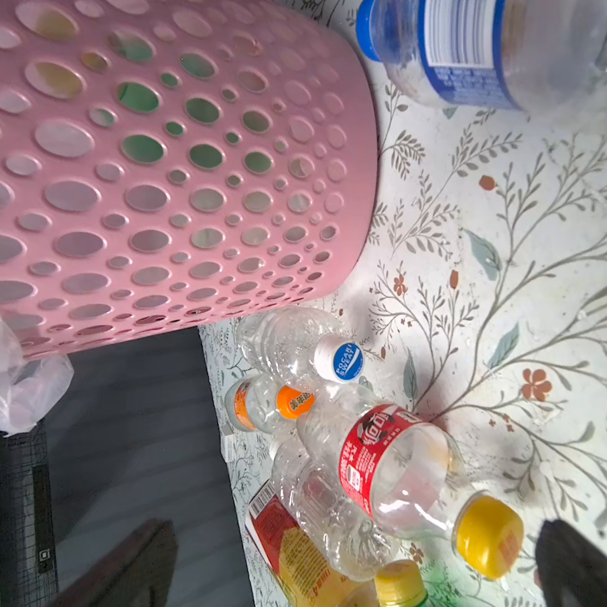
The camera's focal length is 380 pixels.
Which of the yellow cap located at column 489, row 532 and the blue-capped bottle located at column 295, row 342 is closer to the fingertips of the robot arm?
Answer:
the yellow cap
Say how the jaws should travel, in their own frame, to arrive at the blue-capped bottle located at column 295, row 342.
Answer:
left 1.6 inches / down 1.8 inches / forward 7.1 inches
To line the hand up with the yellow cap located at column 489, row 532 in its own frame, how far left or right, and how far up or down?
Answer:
right 2.4 inches / down 2.4 inches
